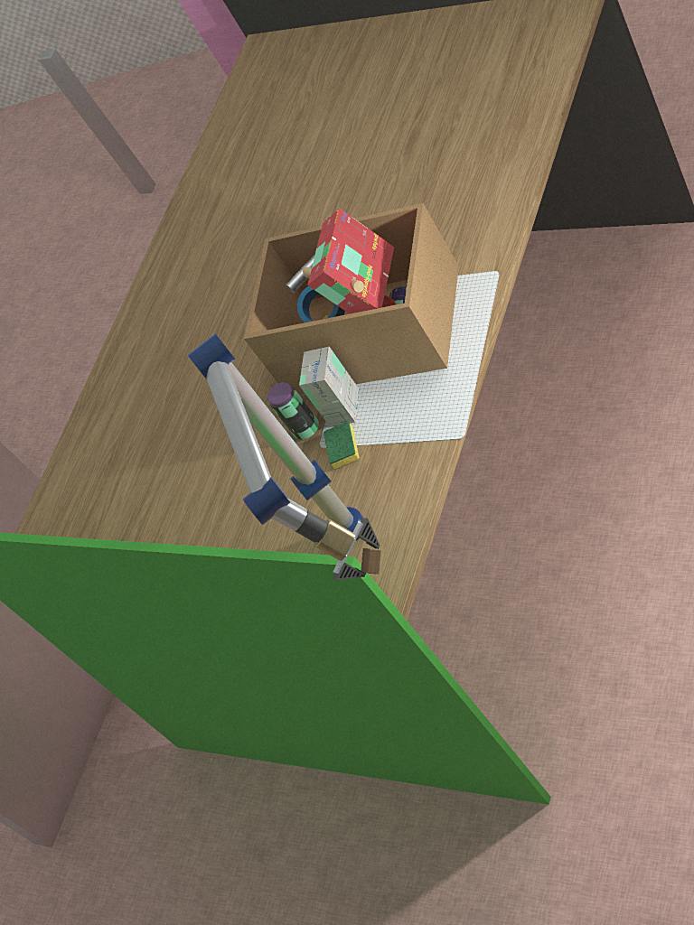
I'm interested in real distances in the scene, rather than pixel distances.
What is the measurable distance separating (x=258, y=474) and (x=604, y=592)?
159.3cm

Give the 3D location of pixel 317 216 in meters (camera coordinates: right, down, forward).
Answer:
(-0.075, -0.625, 3.859)

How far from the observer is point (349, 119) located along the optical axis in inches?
158.54

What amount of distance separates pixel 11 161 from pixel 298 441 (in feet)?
11.233

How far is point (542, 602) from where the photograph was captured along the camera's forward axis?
13.230 ft

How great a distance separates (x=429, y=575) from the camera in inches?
166.93

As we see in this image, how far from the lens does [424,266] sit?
332.8 centimetres

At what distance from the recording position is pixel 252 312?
3.415 metres

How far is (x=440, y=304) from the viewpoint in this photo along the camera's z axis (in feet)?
11.115

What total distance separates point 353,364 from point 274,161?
0.908 meters

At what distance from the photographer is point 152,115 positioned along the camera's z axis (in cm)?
611.5

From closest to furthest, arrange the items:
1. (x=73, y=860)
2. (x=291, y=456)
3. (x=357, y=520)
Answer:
(x=291, y=456) → (x=357, y=520) → (x=73, y=860)

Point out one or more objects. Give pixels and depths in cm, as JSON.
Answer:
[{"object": "box", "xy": [351, 262], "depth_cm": 329.2}, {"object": "sponge", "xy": [341, 444], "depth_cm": 334.2}]

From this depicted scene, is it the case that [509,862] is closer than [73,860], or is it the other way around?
[509,862]

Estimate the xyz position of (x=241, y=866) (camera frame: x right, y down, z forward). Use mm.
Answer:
(-275, 1057, 3970)

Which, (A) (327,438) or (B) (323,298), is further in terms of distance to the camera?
(B) (323,298)

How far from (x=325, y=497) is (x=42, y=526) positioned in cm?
88.0

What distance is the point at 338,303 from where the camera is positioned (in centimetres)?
329.0
